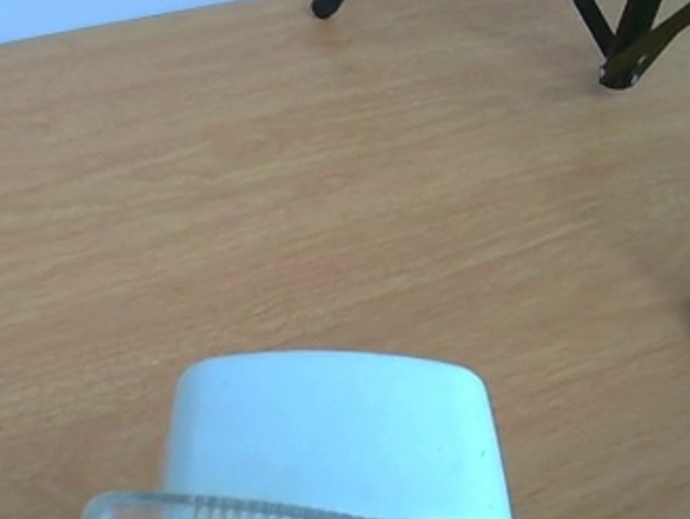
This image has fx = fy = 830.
Prompt: please estimate depth for the spot at pixel (262,344)
Measure in inches.
Response: Depth: 14.4 inches.

Prompt: please estimate depth for the metronome at (326,463)
Measure in inches.
Response: Depth: 3.4 inches.

Prompt: please estimate depth for the spot at pixel (216,323)
Measure in inches.
Response: Depth: 14.7 inches.

Prompt: please estimate depth for the spot at pixel (195,70)
Measure in inches.
Response: Depth: 21.3 inches.

Prompt: please estimate depth for the spot at pixel (488,471)
Measure in inches.
Response: Depth: 3.5 inches.

Prompt: please estimate depth for the spot at pixel (171,281)
Measure in inches.
Response: Depth: 15.4 inches.

